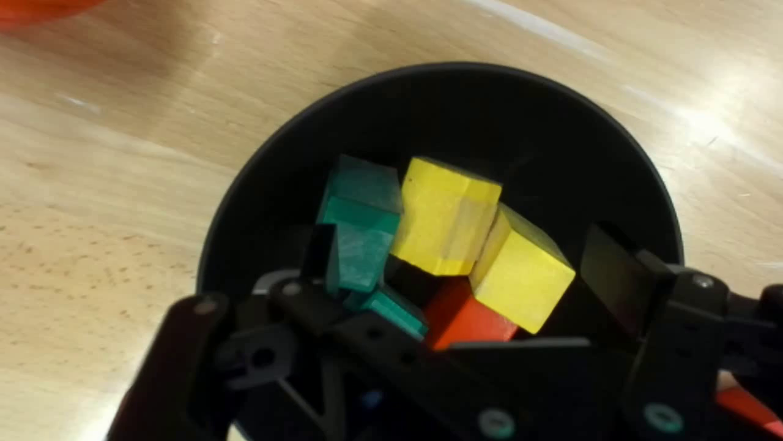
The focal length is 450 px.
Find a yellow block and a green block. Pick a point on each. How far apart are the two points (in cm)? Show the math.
Yellow block: at (449, 196), depth ~ 16.7 cm
Green block: at (363, 201), depth ~ 15.7 cm
Difference across the image ~ 3.2 cm
Depth difference = 16.7 - 15.7 = 1.0 cm
Straight-line distance = sqrt(difference across the image**2 + depth difference**2) = sqrt(3.2**2 + 1.0**2) = 3.4 cm
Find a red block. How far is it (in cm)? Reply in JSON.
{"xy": [460, 320], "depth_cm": 18.9}
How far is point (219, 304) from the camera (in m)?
0.104
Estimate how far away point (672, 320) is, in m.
0.095
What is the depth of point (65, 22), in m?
0.179
